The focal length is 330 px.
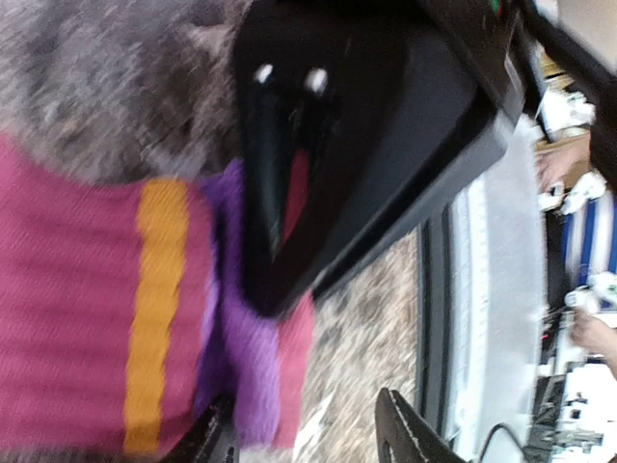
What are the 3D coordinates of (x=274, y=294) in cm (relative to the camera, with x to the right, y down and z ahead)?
(-0.7, 1.5, 8.2)

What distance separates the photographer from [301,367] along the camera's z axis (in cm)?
8.7

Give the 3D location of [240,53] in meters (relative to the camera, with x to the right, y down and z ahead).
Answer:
(-0.016, -0.047, 0.077)

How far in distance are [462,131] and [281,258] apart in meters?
0.052

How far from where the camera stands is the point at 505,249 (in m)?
0.303

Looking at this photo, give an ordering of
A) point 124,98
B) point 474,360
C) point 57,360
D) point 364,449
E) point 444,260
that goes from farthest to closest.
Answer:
1. point 474,360
2. point 444,260
3. point 364,449
4. point 124,98
5. point 57,360

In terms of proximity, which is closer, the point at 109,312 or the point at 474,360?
the point at 109,312

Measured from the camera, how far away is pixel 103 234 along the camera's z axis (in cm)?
7.2

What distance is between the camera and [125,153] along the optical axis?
8.2 centimetres

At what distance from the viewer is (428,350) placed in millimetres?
185

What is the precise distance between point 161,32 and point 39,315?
0.300 feet

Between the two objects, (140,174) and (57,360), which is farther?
(140,174)

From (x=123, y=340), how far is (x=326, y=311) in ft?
0.257

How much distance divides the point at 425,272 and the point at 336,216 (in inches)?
5.46

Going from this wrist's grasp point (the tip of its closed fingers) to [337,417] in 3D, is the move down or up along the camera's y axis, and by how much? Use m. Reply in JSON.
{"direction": "down", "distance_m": 0.027}

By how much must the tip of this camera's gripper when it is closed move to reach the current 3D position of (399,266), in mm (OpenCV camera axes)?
(49, -37, 73)

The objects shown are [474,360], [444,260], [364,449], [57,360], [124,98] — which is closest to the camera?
[57,360]

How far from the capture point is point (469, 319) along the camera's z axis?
221 millimetres

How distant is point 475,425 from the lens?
0.243 metres

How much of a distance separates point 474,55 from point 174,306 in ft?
0.284

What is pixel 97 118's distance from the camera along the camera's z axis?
0.076 m

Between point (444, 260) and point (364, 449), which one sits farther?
point (444, 260)

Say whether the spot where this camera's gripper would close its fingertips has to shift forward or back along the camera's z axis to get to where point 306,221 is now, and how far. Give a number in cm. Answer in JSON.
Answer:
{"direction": "back", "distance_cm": 2.1}

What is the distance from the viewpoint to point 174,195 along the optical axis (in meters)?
0.080

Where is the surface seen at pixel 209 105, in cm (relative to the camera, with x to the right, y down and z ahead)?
(-3.0, -4.2, 10.0)

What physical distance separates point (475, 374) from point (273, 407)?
0.233 m

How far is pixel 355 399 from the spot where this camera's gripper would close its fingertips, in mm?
55
